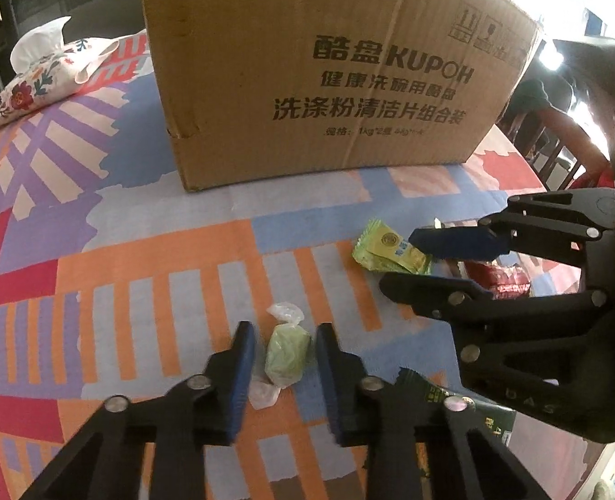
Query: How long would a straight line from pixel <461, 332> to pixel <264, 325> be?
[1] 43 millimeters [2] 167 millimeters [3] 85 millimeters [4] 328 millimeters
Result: 3
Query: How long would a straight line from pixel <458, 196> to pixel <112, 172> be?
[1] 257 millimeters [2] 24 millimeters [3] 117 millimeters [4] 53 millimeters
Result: 1
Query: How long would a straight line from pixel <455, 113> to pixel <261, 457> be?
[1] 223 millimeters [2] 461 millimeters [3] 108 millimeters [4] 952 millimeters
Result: 1
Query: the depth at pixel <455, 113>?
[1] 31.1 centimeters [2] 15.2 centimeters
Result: 2
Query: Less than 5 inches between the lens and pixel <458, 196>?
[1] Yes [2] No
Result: 2
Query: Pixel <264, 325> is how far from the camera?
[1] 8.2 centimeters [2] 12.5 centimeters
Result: 2
